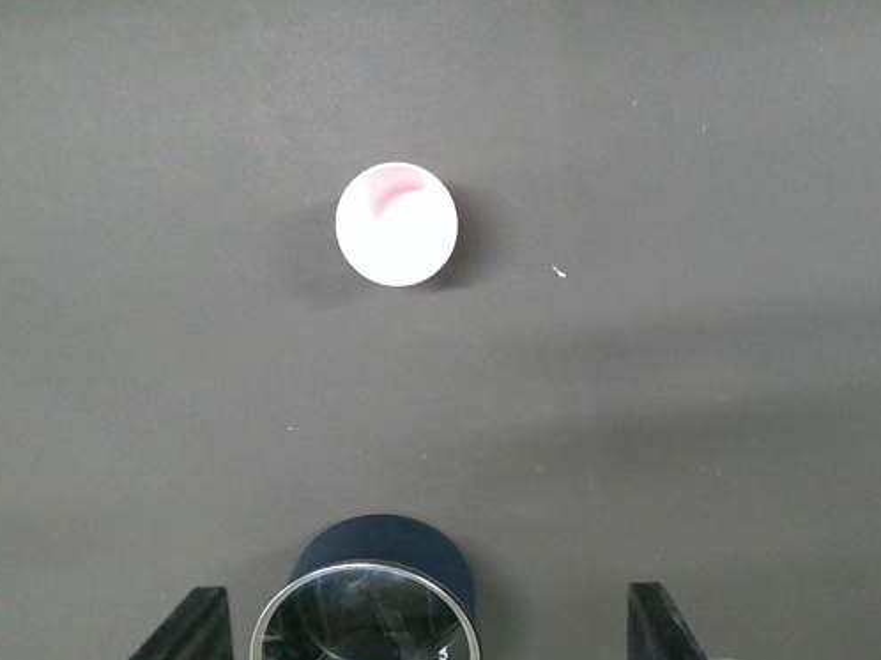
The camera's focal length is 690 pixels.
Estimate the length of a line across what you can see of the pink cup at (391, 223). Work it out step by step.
Physical size ≈ 7.9 cm
Edge pixels: (335, 223), (459, 223)
Apparent size = 459 − 335 = 124 px
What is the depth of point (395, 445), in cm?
55.6
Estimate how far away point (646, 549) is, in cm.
58.1
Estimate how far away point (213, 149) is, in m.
0.494
